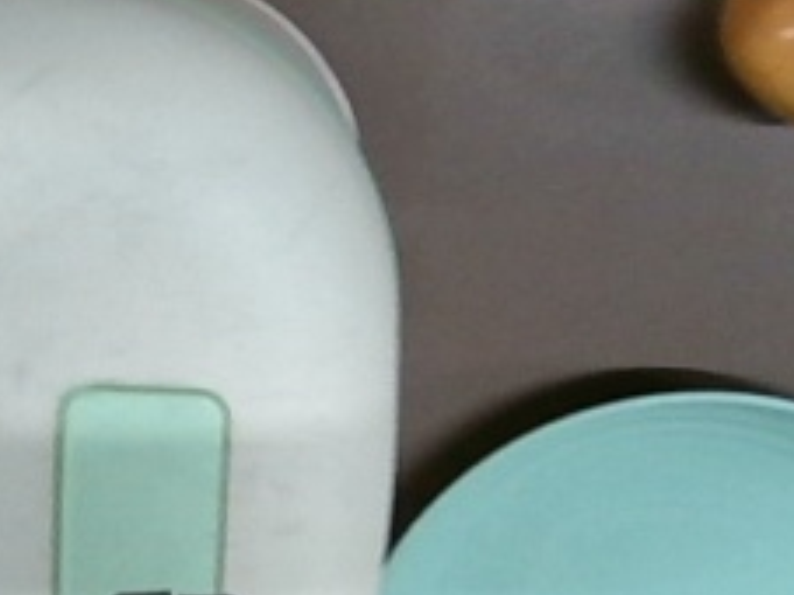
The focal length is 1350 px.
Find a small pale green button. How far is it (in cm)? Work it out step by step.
Pixel: (141, 449)
Endpoints: (57, 518), (222, 518)
Size in pixels = 222 − 57 = 165 px
Real size ≈ 2.5 cm
Depth = focal length × real size ÷ size in pixels = 1350 × 2.5 ÷ 165 = 20.5 cm
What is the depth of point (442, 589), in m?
0.394
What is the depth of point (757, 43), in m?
0.331
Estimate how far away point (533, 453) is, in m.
0.379
